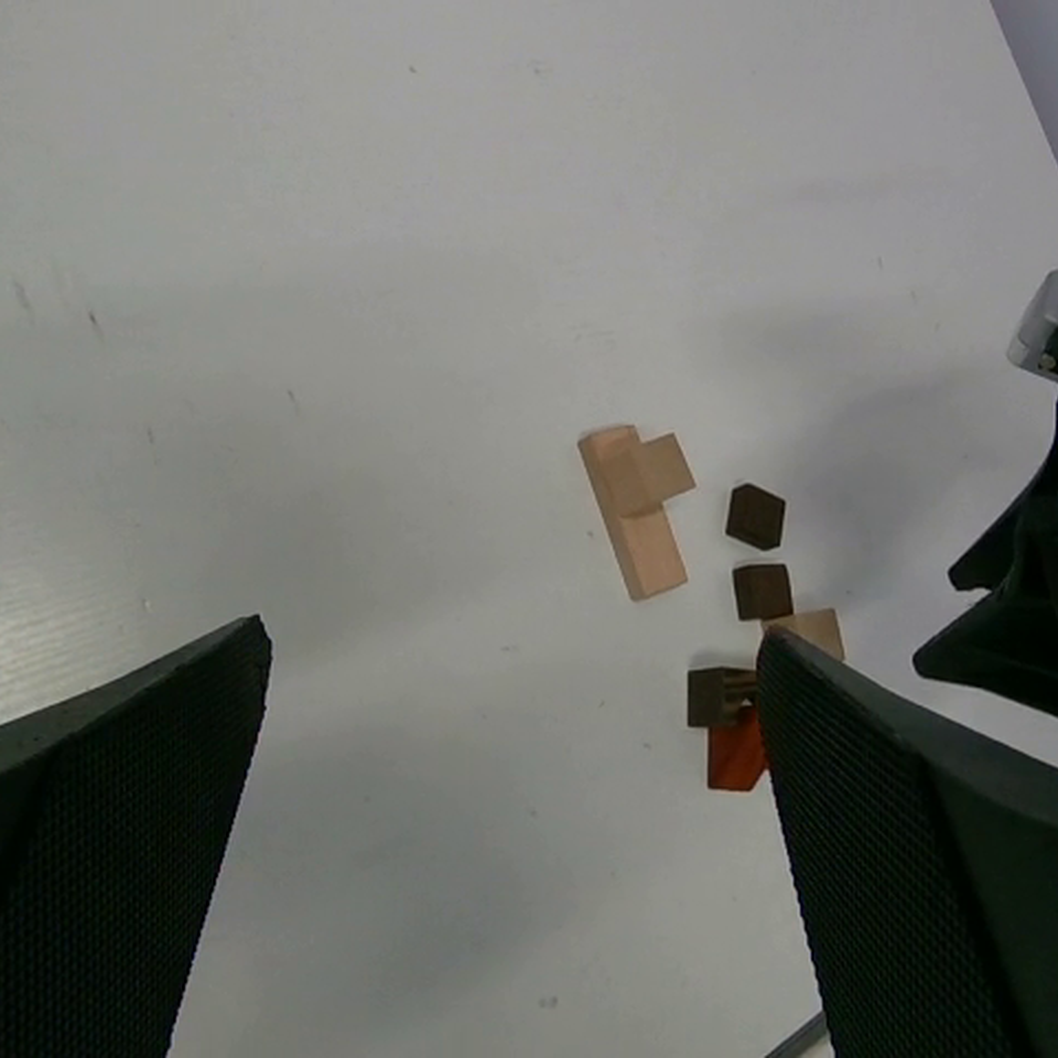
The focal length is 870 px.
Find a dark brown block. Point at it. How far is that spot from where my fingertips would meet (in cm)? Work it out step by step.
Where the fingertips would meet: pixel (506, 637), depth ≈ 14.9 cm
Dark brown block: pixel (757, 512), depth ≈ 49.1 cm
Forward = object depth − fingertip depth = 49.1 − 14.9 = 34.2 cm
Right of the fingertips ≈ 12.9 cm
Down from the fingertips ≈ -3.0 cm
Straight-line distance = √(forward² + right² + down²) = √(34.2² + 12.9² + (-3.0)²) = 36.7 cm
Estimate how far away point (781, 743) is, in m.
0.13
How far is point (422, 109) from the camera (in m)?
0.46
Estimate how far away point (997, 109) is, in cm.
73.4
